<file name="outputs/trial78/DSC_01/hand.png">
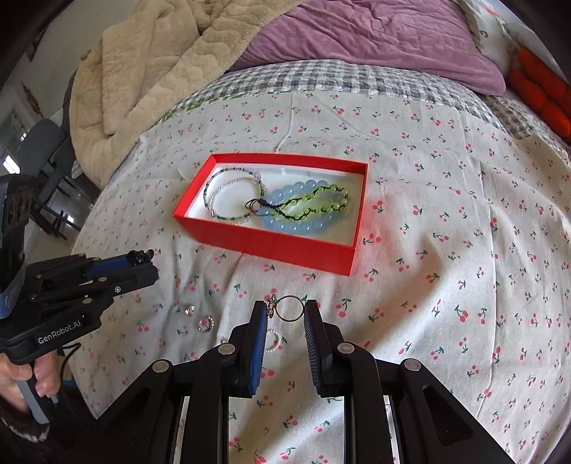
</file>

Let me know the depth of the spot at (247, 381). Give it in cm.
about 7 centimetres
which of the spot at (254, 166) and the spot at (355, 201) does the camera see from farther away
the spot at (254, 166)
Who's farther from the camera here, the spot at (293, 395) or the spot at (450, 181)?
the spot at (450, 181)
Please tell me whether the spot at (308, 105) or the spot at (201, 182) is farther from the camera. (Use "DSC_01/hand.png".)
the spot at (308, 105)
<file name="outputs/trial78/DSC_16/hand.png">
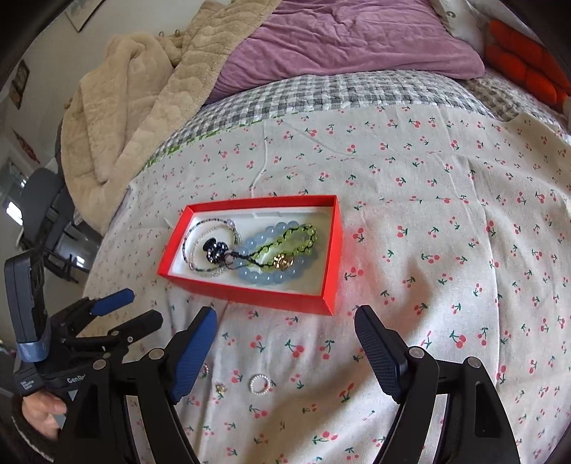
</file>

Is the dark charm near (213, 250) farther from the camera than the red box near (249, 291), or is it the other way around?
the dark charm
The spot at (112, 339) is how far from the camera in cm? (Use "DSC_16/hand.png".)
about 12 centimetres
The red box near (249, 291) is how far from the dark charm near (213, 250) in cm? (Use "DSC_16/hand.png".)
about 6 centimetres
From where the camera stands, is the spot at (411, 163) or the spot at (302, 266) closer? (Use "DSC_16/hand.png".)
the spot at (302, 266)
